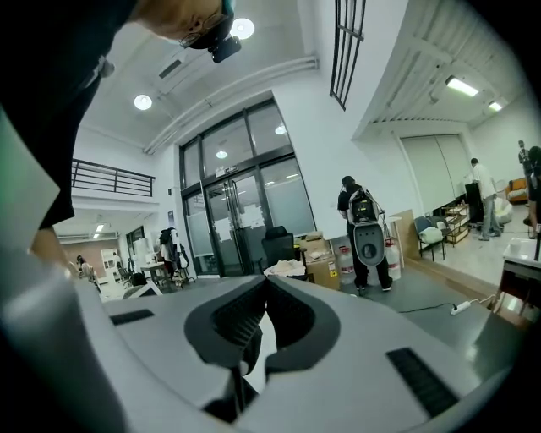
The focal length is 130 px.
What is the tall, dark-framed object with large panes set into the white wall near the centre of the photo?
It is a set of glass doors with glass panels around them.
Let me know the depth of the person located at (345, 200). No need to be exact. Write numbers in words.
Five feet.
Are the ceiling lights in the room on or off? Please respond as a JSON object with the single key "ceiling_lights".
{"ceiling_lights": "on"}
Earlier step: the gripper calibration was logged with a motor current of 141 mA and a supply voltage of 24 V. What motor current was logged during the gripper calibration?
141 mA
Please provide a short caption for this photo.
Gripper's view of people in a high-ceilinged workspace
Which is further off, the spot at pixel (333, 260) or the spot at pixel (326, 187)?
The spot at pixel (326, 187).
